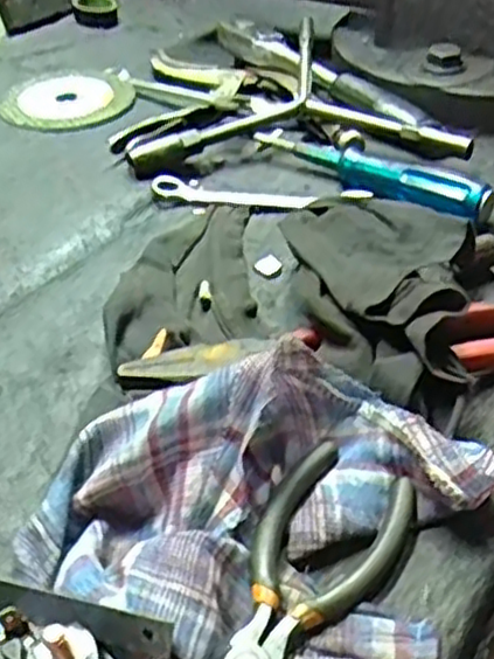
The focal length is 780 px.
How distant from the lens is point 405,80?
0.600 m

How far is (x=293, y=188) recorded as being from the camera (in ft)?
1.730

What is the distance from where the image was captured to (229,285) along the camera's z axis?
0.438 m

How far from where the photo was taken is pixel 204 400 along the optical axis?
29.0 cm

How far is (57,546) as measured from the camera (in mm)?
285

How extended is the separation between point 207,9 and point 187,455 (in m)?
0.707

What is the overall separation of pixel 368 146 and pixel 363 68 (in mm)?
86

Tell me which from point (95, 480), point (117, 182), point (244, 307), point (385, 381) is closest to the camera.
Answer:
point (95, 480)

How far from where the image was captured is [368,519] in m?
0.295

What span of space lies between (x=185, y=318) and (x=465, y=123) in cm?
29.7

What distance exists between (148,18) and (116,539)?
67.5cm

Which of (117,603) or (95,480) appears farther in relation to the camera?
(95,480)

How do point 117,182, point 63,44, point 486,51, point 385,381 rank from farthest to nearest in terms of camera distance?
point 63,44 > point 486,51 > point 117,182 > point 385,381

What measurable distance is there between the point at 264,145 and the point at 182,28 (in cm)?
32.2

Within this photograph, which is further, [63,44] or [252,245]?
[63,44]

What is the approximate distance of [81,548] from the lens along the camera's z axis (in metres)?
0.281

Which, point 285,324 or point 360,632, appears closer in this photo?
point 360,632

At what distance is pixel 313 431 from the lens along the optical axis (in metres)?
0.322

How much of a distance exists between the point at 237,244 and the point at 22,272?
12.1 centimetres

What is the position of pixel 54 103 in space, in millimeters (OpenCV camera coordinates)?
(-142, -167, 647)

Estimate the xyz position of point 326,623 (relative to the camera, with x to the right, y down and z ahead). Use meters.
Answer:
(0.028, 0.104, 0.262)

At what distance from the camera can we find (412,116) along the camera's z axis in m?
0.574

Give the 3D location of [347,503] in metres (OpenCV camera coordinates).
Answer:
(0.039, 0.068, 0.296)
